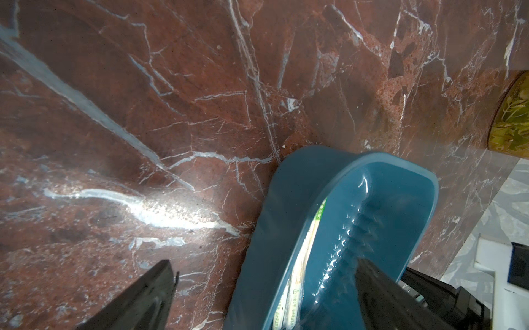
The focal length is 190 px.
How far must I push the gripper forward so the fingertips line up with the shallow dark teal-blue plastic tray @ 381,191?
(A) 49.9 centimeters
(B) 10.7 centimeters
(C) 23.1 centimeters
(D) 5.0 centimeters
B
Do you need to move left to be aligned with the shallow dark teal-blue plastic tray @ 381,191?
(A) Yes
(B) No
B
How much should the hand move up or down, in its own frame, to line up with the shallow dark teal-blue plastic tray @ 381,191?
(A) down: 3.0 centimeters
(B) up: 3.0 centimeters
A
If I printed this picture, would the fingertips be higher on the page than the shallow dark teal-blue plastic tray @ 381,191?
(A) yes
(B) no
B
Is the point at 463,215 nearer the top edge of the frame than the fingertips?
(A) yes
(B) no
A
